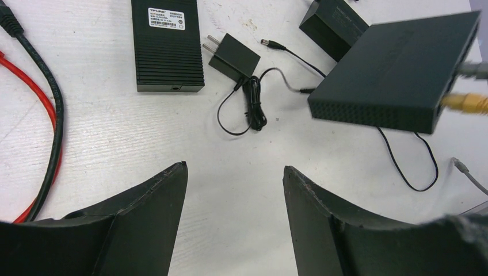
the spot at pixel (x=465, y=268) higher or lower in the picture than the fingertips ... lower
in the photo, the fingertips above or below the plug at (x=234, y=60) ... below
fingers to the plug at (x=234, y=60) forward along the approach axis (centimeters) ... 16
